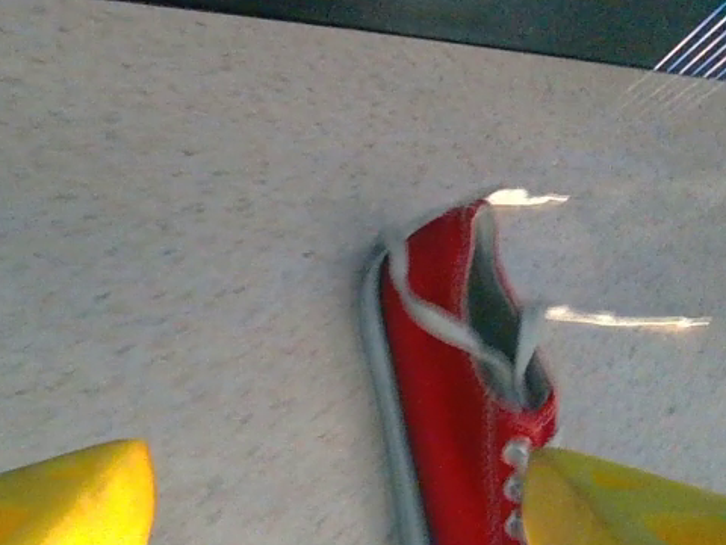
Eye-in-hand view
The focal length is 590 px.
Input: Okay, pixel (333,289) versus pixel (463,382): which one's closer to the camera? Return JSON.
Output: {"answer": "pixel (463,382)"}
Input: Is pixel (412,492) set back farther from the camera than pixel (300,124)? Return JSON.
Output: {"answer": false}
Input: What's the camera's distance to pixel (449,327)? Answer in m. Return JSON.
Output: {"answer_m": 0.242}
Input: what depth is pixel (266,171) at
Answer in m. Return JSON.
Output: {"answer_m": 0.312}
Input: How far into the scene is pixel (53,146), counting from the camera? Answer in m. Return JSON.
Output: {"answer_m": 0.267}
